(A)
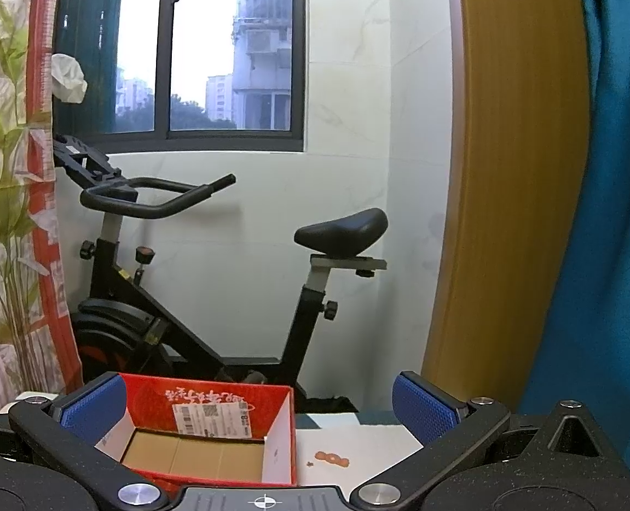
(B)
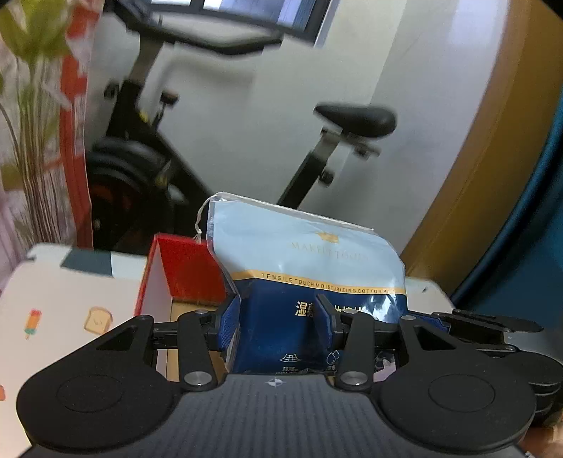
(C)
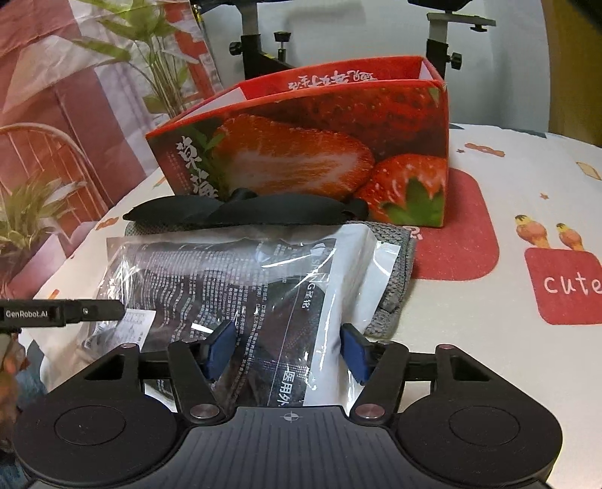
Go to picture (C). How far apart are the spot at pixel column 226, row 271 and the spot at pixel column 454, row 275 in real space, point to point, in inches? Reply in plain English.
Straight-line distance, the spot at pixel column 226, row 271 to the spot at pixel column 454, row 275: 6.4 in.
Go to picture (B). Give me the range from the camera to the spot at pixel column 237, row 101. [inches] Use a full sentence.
The distance from the camera to the spot at pixel column 237, row 101 is 34.8 in.
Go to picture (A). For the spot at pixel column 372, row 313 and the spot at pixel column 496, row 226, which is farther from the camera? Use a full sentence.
When the spot at pixel column 372, row 313 and the spot at pixel column 496, row 226 are compared by camera distance, the farther is the spot at pixel column 372, row 313.
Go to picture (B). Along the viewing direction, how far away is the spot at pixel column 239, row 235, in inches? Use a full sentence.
The distance between the lens and the spot at pixel column 239, row 235 is 6.1 in.
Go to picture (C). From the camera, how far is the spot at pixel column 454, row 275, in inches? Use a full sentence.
The camera sees the spot at pixel column 454, row 275 at a depth of 7.3 in.
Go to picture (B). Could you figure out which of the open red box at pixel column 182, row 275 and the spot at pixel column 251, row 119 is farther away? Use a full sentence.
When the open red box at pixel column 182, row 275 and the spot at pixel column 251, row 119 are compared by camera distance, the farther is the spot at pixel column 251, row 119.
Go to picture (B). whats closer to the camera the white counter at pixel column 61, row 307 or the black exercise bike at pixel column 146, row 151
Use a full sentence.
Comparing the white counter at pixel column 61, row 307 with the black exercise bike at pixel column 146, row 151, the nearer to the camera is the white counter.
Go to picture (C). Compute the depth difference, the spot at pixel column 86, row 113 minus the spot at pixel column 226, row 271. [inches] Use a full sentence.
Behind the spot at pixel column 226, row 271, at a greater camera distance, sits the spot at pixel column 86, row 113, by 8.8 in.
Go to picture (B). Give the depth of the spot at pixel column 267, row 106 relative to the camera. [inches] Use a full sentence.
Seen from the camera, the spot at pixel column 267, row 106 lies at a depth of 36.1 in.
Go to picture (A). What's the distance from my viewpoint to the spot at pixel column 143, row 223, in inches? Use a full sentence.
The spot at pixel column 143, row 223 is at a depth of 50.6 in.
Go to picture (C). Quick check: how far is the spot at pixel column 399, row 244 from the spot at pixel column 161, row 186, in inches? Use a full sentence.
A straight line from the spot at pixel column 399, row 244 to the spot at pixel column 161, row 186 would be 18.7 in long.
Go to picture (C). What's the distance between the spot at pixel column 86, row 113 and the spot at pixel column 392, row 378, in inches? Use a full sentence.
A straight line from the spot at pixel column 86, row 113 to the spot at pixel column 392, row 378 would be 25.3 in long.
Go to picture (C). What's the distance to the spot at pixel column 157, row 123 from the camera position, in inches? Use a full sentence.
The spot at pixel column 157, row 123 lies at roughly 22.4 in from the camera.
